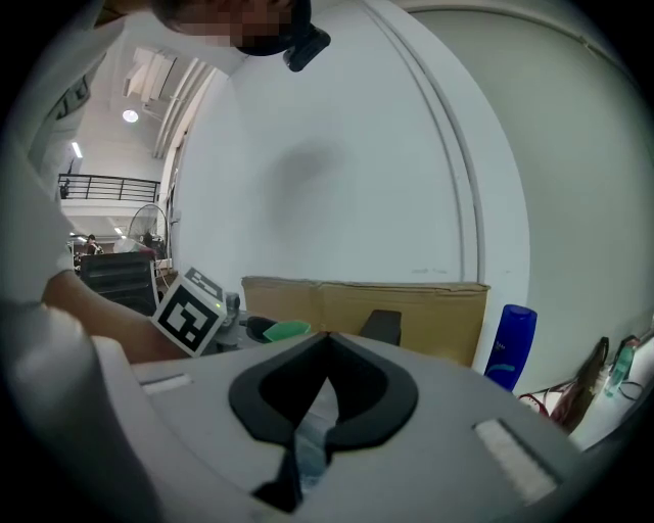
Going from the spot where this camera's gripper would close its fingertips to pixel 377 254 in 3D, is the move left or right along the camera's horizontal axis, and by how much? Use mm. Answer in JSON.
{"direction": "right", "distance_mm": 105}

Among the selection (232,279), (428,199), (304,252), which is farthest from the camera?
(232,279)

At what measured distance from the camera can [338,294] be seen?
30.4cm

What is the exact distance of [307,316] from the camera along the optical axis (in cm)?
34.6

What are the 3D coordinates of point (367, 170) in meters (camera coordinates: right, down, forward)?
(0.084, -0.185, 0.300)

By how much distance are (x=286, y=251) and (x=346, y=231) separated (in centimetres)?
17.6

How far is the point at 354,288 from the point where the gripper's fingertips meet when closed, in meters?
0.189

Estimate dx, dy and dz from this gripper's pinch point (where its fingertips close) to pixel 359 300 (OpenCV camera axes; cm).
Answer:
(6.6, 3.0, 17.7)

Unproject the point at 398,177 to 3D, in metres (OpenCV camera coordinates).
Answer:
(0.138, -0.158, 0.272)

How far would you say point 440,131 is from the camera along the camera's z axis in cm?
21.3

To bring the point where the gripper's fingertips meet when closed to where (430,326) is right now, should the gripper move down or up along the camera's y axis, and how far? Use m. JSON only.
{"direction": "down", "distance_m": 0.064}

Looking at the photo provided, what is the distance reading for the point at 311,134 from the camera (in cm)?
36.3

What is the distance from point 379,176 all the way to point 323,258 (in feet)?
0.712

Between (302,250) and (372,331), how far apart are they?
0.264 m

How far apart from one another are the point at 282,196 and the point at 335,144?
0.198 m

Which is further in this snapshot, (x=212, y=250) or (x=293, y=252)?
(x=212, y=250)

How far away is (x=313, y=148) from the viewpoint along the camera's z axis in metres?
0.361

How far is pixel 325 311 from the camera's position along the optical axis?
32.1cm

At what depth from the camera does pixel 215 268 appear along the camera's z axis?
2.057ft

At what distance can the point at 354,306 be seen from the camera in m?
0.289

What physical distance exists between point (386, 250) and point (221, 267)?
652 millimetres

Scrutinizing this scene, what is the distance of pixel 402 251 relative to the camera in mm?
275

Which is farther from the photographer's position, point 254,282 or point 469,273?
point 254,282

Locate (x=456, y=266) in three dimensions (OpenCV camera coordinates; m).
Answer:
(0.226, 0.016, 0.228)

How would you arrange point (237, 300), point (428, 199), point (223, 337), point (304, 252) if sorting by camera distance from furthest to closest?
point (304, 252) > point (428, 199) > point (237, 300) > point (223, 337)

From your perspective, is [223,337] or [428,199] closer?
[223,337]

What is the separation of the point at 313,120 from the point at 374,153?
0.763 feet
